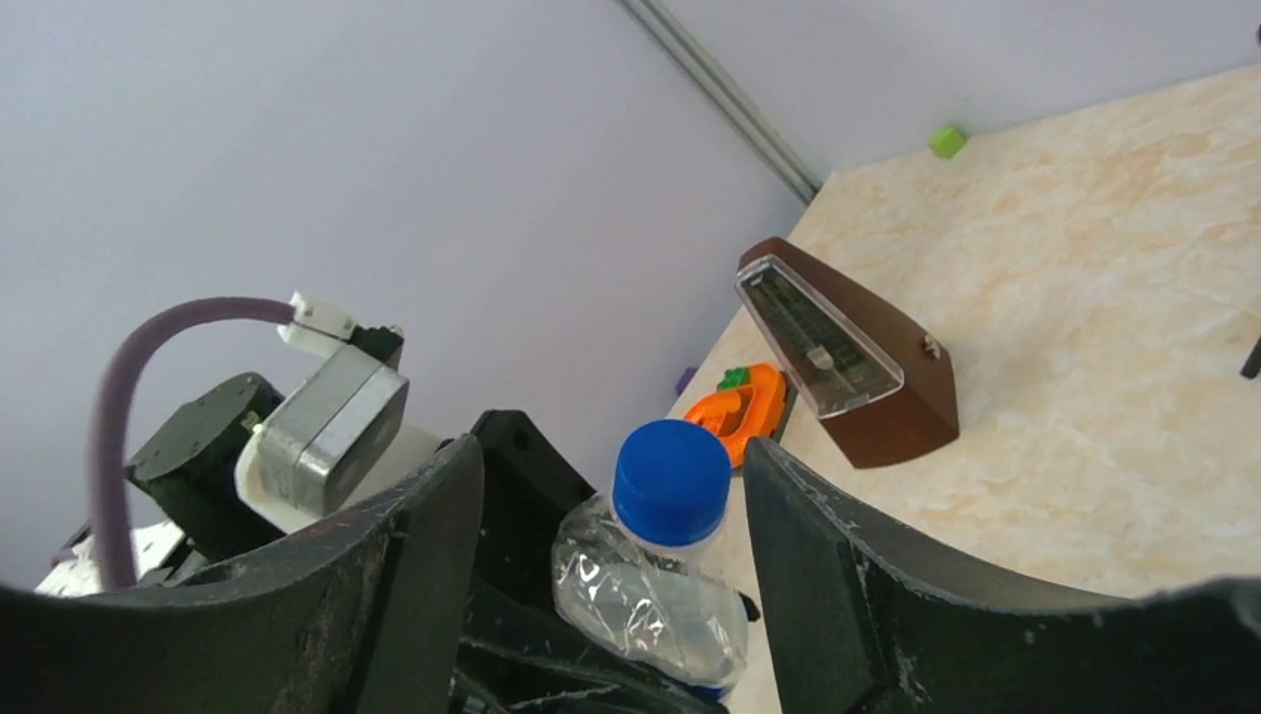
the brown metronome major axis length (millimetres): 205
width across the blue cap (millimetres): 28
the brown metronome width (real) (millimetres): 101
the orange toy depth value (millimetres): 693
